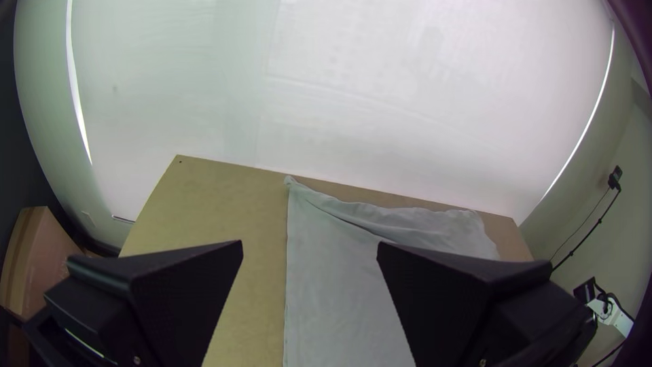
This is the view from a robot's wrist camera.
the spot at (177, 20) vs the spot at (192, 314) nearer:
The spot at (192, 314)
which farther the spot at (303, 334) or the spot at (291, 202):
The spot at (291, 202)
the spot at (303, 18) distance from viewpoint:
352mm
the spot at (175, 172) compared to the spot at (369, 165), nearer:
The spot at (175, 172)
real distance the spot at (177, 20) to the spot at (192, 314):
510mm
